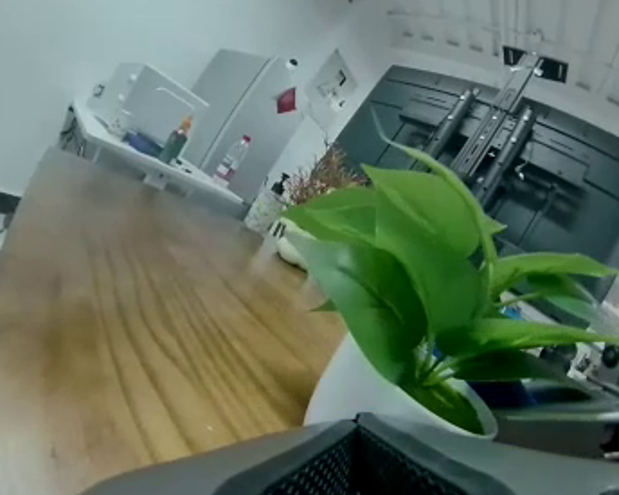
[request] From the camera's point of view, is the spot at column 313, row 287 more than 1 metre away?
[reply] nope
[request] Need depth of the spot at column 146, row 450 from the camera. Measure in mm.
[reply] 93 millimetres
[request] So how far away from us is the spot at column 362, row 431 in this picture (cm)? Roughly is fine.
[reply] 9 centimetres
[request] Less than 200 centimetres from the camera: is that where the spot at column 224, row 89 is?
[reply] yep
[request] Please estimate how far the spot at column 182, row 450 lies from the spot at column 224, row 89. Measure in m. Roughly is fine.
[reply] 1.78 metres
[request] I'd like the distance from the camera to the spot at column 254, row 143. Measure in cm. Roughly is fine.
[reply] 162 centimetres
